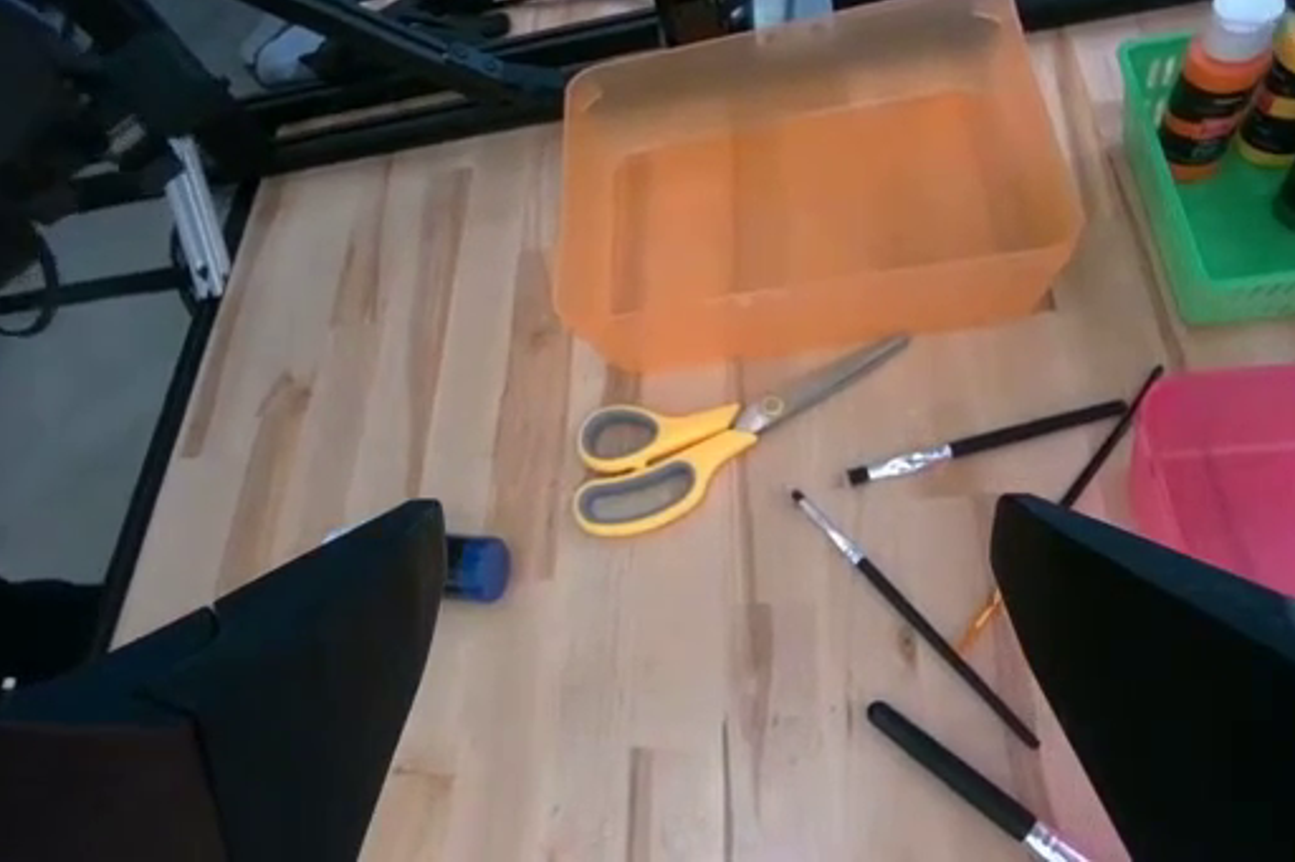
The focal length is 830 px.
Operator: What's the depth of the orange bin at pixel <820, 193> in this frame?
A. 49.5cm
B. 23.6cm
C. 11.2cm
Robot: A
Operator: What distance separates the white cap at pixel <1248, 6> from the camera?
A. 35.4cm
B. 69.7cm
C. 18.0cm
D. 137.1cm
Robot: A
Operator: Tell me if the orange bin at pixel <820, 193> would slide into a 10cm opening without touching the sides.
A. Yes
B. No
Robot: B
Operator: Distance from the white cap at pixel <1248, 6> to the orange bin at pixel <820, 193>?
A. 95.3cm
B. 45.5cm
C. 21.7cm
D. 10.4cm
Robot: C
